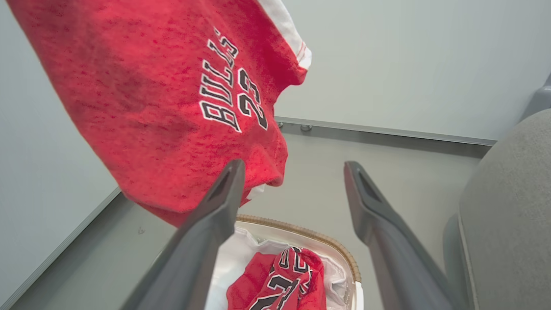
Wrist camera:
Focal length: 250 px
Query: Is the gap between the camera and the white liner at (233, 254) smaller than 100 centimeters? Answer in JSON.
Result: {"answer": true}
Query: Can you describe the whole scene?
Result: A red garment printed with BULLS and 23 hangs at the upper left, above a grey floor and in front of pale walls. Below it is a basket with a white liner holding another red item with black and white lettering. Two dark gripper fingers reach in from the bottom, and a grey upholstered piece of furniture stands at the right.
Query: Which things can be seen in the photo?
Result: Red garments, lined basket, gripper fingers, grey upholstered furniture, floor, pale wall
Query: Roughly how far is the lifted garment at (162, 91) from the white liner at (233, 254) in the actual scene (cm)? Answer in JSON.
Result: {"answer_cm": 40.2}
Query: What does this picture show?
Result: It shows a red garment with lettering held up near a lined basket that has another red garment in it, seen from between two gripper fingers.
